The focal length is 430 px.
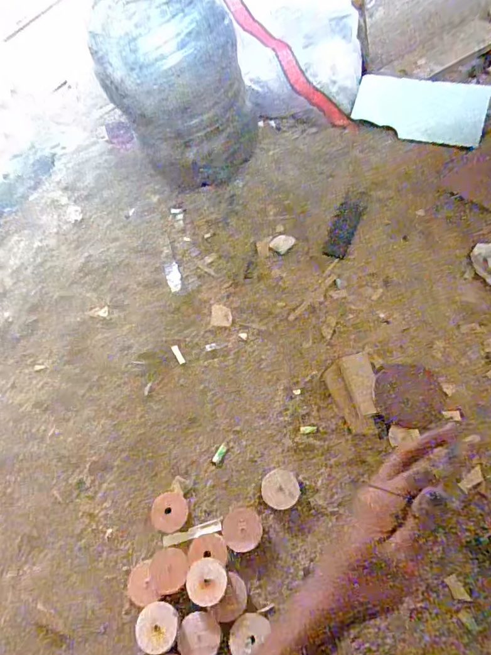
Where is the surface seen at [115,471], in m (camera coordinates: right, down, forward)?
(-0.198, 0.220, 0.663)

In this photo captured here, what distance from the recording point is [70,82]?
1.143 metres

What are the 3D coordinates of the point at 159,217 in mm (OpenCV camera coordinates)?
(-179, -230, 907)

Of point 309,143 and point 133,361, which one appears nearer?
point 133,361

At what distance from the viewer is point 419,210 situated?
767 millimetres

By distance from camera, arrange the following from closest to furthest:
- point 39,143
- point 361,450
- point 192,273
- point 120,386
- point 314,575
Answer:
1. point 314,575
2. point 361,450
3. point 120,386
4. point 192,273
5. point 39,143

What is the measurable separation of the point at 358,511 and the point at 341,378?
0.190 meters

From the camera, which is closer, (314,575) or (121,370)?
(314,575)

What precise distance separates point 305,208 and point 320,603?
2.103 ft

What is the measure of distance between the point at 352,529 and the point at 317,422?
149 millimetres

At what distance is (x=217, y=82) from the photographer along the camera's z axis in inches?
30.71

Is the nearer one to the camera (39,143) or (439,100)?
(439,100)

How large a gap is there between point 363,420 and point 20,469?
551mm

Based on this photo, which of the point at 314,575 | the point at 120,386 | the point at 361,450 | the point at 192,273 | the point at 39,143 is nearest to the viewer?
the point at 314,575

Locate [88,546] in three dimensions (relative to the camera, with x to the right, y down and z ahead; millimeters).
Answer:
(-222, 310, 617)

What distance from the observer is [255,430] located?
25.72 inches

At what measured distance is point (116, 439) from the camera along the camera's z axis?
687mm

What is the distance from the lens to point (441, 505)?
584 mm

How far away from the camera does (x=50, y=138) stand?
1.065m

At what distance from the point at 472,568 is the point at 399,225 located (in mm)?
530

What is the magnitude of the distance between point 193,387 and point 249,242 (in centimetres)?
31.3

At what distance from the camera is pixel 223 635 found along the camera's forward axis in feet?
1.707

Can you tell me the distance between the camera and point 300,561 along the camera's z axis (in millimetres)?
561
